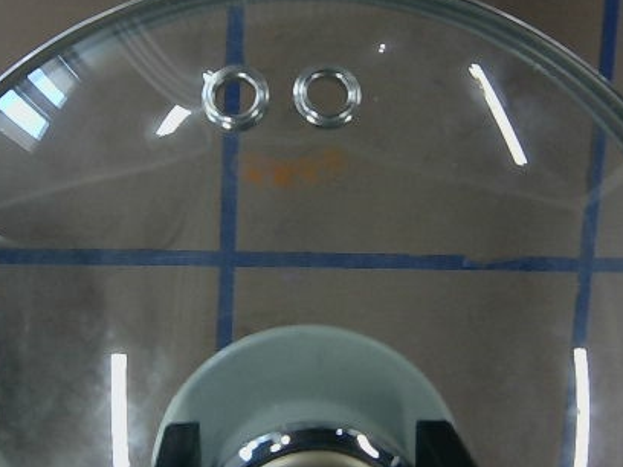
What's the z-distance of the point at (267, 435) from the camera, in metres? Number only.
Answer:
0.138
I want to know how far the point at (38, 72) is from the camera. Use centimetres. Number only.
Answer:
18.2
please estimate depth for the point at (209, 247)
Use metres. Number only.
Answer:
0.437
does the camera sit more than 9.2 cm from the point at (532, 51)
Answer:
Yep.
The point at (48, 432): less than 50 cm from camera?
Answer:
Yep.
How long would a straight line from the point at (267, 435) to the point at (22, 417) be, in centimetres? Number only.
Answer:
13.1
